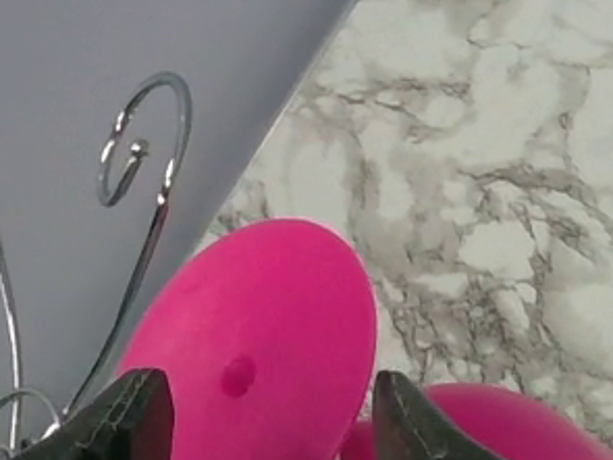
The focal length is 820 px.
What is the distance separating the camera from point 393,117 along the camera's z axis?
642mm

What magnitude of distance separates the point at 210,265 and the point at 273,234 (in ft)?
0.06

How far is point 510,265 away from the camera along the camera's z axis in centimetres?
52.9

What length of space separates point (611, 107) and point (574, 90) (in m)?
0.03

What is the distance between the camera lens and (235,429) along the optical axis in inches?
6.38

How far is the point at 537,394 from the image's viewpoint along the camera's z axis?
19.07 inches

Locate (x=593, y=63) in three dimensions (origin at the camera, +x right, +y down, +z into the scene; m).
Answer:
(0.189, -0.109, 0.545)

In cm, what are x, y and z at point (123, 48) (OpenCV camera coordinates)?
(-14.9, -14.7, 67.3)

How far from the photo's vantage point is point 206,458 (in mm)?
163

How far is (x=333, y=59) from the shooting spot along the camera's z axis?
71.3 cm

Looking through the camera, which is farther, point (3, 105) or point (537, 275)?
point (3, 105)

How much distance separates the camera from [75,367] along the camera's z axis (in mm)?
776

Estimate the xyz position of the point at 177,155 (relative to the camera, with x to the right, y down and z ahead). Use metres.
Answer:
(-0.114, -0.065, 0.724)

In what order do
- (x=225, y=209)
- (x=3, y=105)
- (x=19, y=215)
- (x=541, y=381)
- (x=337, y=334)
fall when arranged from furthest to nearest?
1. (x=225, y=209)
2. (x=19, y=215)
3. (x=3, y=105)
4. (x=541, y=381)
5. (x=337, y=334)

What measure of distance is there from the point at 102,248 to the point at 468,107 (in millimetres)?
350

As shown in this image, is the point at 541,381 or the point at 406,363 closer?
the point at 541,381

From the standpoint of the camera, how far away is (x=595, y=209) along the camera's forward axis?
50.5 centimetres

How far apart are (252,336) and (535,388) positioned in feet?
1.17

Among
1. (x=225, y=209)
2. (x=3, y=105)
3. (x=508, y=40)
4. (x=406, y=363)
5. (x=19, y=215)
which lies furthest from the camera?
(x=225, y=209)

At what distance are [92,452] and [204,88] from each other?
0.65m

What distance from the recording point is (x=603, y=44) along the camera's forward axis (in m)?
0.55

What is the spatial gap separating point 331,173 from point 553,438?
1.493 ft

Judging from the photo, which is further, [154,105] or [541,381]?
[154,105]
